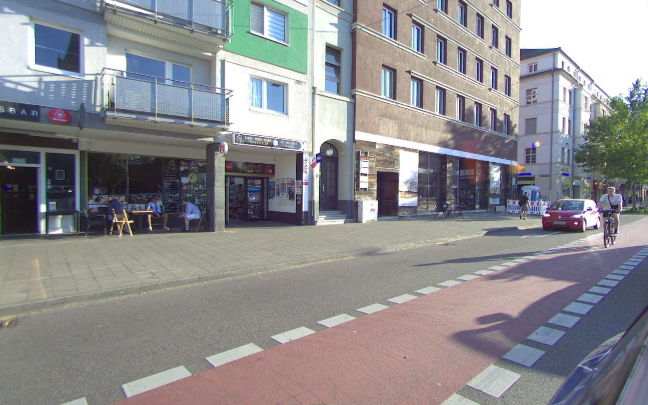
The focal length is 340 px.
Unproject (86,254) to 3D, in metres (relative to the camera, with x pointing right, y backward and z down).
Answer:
(-5.31, -7.63, 1.24)

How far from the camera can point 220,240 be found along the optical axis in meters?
10.1

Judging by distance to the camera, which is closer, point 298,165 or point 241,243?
point 241,243

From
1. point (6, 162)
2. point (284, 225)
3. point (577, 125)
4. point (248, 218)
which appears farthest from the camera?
point (577, 125)

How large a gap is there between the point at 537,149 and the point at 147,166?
154 feet

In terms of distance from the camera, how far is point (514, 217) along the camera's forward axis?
2032cm

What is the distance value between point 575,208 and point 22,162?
21.7 meters

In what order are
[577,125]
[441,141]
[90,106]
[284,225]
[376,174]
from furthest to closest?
[577,125]
[441,141]
[376,174]
[284,225]
[90,106]

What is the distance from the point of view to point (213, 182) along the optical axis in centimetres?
1203

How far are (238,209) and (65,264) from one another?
36.8ft

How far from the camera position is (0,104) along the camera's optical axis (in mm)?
8253

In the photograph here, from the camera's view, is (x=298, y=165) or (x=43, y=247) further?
(x=298, y=165)

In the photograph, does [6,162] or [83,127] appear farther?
[6,162]

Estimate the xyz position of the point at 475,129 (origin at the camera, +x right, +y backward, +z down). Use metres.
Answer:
(11.22, -24.13, -4.79)

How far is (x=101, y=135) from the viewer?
433 inches

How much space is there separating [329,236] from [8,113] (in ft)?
30.1

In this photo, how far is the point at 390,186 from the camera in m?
19.0

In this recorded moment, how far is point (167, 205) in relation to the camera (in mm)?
13297

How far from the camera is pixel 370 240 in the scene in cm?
1056

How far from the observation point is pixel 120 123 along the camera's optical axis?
9.87m

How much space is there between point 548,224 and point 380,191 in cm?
828

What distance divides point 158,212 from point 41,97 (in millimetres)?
5001

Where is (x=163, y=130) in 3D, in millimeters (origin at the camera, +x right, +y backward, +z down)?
(-5013, -10778, -2117)
